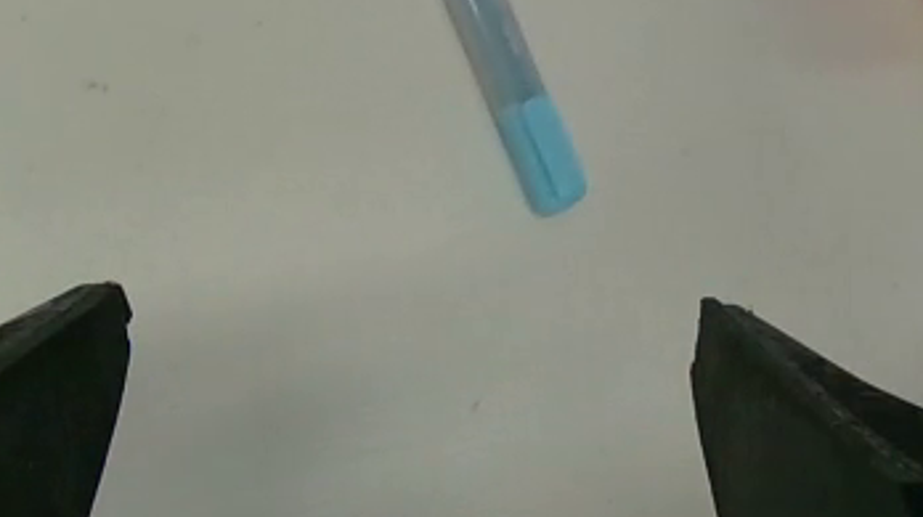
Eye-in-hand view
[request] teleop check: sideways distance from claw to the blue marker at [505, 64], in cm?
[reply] 2.7 cm right.
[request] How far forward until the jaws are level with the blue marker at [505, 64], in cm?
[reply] 21.5 cm.
